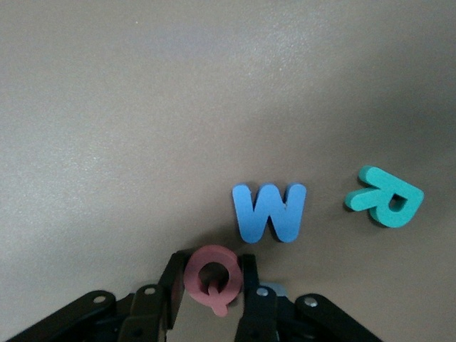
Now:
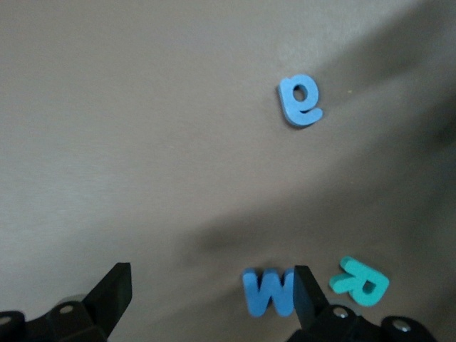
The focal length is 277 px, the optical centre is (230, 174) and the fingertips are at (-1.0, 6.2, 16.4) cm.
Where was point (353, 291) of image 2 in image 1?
[377, 208]
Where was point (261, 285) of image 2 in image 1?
[257, 202]
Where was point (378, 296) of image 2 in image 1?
[410, 214]
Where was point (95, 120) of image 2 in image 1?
out of view
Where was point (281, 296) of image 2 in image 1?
[282, 215]
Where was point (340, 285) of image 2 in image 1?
[359, 201]
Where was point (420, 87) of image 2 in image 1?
out of view
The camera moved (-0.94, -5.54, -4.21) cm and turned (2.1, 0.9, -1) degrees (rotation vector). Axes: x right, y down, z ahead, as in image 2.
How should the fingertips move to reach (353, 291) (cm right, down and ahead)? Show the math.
In image 1: (377, 208)
Lens distortion: small
Corrected for the turn = (377, 208) rotated by (-2.1, -0.9, 1) degrees = (372, 221)
Parallax in y = 221 - 291 = -70 px
Pixels from centre = 221 - 174 = 47 px
Depth = (focal length * move down - pixels from centre * move ahead) / parallax = (277 * (-5.54) - 47 * (-4.21)) / (-70) = (-1534.58 - (-197.87)) / (-70) = -1336.71 / (-70) = 19.1 cm
Right of the camera ≈ 8.6 cm
Down from the camera ≈ 8.2 cm
Offset = (right, down, depth) - fingertips = (8.6, 8.2, 19.1) - (-1.0, 6.2, 16.4) = (9.6, 2.0, 2.7) cm
Between the fingers? no
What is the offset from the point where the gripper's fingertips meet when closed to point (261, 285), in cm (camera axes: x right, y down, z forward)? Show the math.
In image 1: (257, 202)
Lens distortion: small
Corrected for the turn = (257, 202) rotated by (-2.1, -0.9, 1) degrees = (252, 213)
Parallax in y = 213 - 285 = -72 px
Pixels from centre = 213 - 174 = 39 px
Depth = (focal length * move down - pixels from centre * move ahead) / parallax = (277 * (-5.54) - 39 * (-4.21)) / (-72) = (-1534.58 - (-164.19)) / (-72) = -1370.39 / (-72) = 19.0 cm
Right of the camera = (x - centre x) * depth / focal length = (261 - 230) * 19.0 / 277 = 2.1 cm
Down from the camera = (y - centre y) * depth / focal length = (285 - 174) * 19.0 / 277 = 7.6 cm
Offset = (right, down, depth) - fingertips = (2.1, 7.6, 19.0) - (-1.0, 6.2, 16.4) = (3.1, 1.4, 2.6) cm
Between the fingers? no
